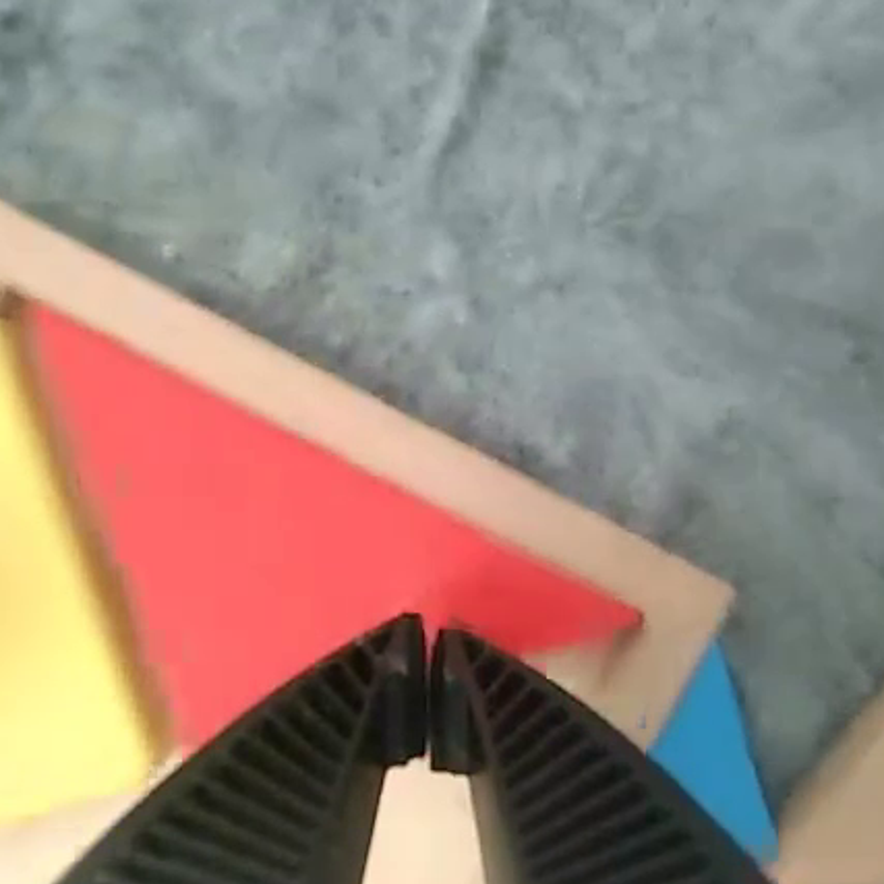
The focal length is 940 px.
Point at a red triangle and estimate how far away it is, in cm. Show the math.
Location: (276, 520)
Opposite edges: (186, 747), (337, 455)
Span in the image = sqrt((337 - 186)^2 + (747 - 455)^2) = 329 px
Actual span ≈ 4.8 cm
Distance = focal length * actual span / span in the image = 940 * 4.8 / 329 = 13.7 cm
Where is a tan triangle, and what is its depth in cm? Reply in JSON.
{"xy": [874, 796], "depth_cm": 14.1}
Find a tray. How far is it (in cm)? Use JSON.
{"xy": [359, 435], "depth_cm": 13.3}
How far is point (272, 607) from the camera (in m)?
0.134
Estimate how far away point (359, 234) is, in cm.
14.0
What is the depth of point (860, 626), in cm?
14.7
